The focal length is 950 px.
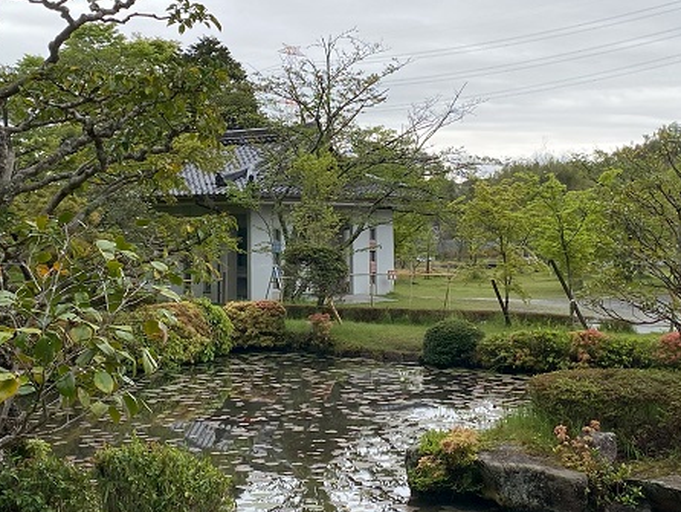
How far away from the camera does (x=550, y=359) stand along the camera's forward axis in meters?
17.2

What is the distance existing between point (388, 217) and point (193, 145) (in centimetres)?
2221

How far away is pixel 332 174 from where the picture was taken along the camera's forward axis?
2337cm

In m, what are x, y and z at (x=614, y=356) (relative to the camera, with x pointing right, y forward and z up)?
(4.68, 16.37, -1.70)

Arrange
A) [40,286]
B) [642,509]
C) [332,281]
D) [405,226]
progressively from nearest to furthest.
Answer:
[40,286] → [642,509] → [332,281] → [405,226]

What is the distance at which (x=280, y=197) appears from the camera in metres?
24.4

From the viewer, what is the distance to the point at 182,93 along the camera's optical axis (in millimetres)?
6130

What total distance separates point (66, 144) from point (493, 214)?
15.7 meters

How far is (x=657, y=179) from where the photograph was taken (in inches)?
469

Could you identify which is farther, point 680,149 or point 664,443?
point 680,149

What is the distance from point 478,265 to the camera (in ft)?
76.9

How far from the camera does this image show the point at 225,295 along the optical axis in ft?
85.2

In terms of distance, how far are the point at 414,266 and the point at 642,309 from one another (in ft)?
93.5

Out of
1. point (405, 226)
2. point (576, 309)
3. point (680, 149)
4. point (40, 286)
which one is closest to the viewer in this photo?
point (40, 286)

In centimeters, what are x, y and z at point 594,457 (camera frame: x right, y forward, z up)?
(235, 893, -185)

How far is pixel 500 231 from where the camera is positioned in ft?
69.7

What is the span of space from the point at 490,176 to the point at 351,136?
9.46 metres

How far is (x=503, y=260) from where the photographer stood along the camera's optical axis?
21185 mm

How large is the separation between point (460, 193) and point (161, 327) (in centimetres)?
2872

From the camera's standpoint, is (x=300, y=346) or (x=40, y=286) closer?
(x=40, y=286)

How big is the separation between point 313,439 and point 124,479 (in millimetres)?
5774

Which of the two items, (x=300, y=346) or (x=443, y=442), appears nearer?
(x=443, y=442)

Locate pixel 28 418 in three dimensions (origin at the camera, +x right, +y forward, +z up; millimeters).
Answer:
(-1113, 3432, -573)
